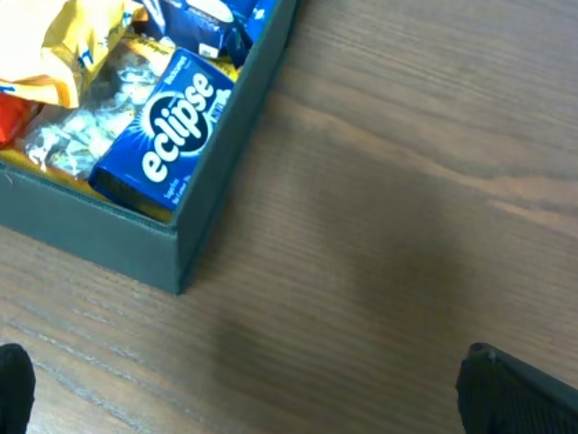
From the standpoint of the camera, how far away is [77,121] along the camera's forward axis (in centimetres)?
20.3

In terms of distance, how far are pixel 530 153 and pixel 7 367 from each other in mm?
306

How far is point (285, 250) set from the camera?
0.761ft

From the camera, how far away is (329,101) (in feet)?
0.920

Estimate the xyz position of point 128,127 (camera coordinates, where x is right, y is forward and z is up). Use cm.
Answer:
(-6.2, 16.8, 3.5)

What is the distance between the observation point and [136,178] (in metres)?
0.162

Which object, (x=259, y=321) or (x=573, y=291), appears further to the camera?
(x=573, y=291)

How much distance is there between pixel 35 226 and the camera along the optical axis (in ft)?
0.597

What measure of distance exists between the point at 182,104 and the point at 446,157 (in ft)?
0.556

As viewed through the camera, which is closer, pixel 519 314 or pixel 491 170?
pixel 519 314

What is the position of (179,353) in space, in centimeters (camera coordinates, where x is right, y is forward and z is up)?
(-5.0, 19.9, -6.2)

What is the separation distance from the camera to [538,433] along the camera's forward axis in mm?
76

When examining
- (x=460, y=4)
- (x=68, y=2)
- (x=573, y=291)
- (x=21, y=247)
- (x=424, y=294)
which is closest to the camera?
(x=68, y=2)

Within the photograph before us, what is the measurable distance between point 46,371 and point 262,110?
0.586 feet

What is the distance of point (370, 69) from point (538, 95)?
4.67 inches

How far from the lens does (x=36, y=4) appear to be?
17.4cm

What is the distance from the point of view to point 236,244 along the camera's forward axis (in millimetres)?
227

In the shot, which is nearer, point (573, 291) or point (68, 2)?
point (68, 2)

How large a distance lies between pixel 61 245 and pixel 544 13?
0.383 metres

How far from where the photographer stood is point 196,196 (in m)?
0.162

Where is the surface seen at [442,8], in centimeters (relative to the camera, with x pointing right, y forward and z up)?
(11.2, 34.2, 15.3)

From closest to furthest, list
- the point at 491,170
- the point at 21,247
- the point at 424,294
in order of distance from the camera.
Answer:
the point at 21,247 → the point at 424,294 → the point at 491,170

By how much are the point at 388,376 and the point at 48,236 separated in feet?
0.559
